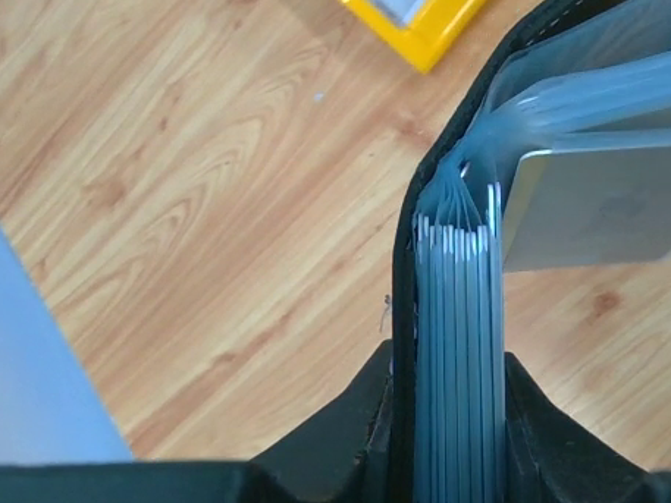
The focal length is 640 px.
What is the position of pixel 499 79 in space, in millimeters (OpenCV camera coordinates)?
(28, -29, 106)

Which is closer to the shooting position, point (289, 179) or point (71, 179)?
point (289, 179)

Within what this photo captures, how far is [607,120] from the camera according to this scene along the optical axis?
0.335 ft

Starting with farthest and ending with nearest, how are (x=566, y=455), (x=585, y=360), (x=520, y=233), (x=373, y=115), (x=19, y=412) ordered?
1. (x=19, y=412)
2. (x=373, y=115)
3. (x=585, y=360)
4. (x=520, y=233)
5. (x=566, y=455)

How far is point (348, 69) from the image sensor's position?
0.457 metres

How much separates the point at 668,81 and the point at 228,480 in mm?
99

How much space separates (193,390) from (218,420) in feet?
0.100

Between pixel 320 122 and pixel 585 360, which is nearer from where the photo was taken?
pixel 585 360

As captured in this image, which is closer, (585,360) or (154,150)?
(585,360)

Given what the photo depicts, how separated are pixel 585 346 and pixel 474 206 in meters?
0.289

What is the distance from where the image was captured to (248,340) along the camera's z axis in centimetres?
47.3

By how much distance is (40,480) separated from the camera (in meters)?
0.038

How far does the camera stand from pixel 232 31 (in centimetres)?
50.8

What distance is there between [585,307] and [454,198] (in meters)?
0.292

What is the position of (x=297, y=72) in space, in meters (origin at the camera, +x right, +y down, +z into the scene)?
(-0.025, -0.129, 0.477)

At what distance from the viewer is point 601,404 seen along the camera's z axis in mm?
351

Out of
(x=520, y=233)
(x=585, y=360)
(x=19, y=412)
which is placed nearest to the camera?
(x=520, y=233)

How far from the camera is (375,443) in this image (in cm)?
9.0

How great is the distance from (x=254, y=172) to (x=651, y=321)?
0.970 feet

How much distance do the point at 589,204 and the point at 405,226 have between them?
41mm

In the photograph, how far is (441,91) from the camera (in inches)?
16.59

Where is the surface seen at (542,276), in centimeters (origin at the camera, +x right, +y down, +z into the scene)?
(12.7, 1.5, 37.6)

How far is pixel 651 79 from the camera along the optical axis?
4.03 inches
